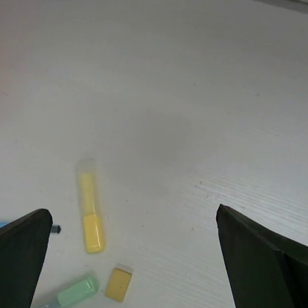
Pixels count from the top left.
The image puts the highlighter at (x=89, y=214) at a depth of 0.369m.
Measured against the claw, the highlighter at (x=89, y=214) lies left.
